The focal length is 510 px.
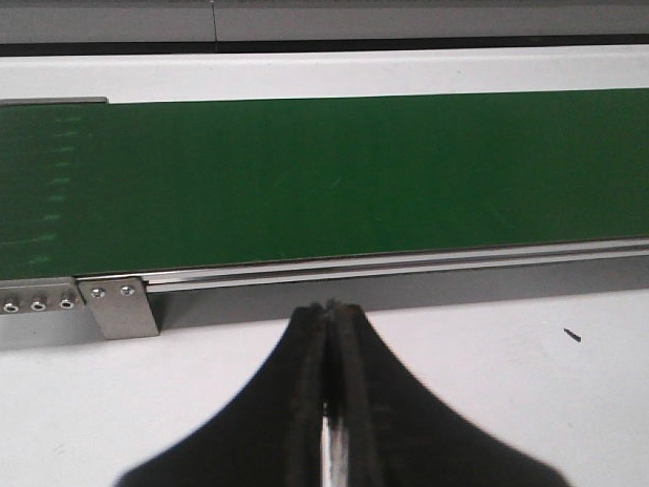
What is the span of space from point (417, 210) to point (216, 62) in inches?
11.99

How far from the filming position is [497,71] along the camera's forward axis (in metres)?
0.549

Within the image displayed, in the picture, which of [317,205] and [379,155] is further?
[379,155]

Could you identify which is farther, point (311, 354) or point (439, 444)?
point (311, 354)

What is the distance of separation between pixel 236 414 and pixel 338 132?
0.319 metres

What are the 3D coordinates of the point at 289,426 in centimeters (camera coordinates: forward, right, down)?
(7.1, -0.5, 2.5)

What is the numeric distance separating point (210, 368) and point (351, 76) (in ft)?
1.103

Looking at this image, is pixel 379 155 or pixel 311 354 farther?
pixel 379 155

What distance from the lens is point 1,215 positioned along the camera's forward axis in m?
0.308

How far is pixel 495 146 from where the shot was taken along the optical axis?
37.7 centimetres

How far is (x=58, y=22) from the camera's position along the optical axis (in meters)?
0.494

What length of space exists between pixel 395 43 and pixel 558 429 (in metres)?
0.420

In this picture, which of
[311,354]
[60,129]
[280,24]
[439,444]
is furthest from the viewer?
[280,24]

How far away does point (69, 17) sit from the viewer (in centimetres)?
49.1

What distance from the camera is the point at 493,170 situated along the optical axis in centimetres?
36.2

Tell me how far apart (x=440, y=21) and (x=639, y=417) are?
42.2 centimetres

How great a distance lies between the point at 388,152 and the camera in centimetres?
36.5

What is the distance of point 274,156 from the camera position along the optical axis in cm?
35.5

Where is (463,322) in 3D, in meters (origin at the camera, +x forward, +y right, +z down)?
(0.367, 0.099, 0.056)

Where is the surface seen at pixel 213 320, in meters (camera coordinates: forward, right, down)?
(0.354, -0.076, 0.052)

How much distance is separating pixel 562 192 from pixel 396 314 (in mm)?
141

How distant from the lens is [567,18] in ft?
1.894

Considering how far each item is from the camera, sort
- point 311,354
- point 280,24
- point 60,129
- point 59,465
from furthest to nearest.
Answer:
1. point 280,24
2. point 60,129
3. point 59,465
4. point 311,354
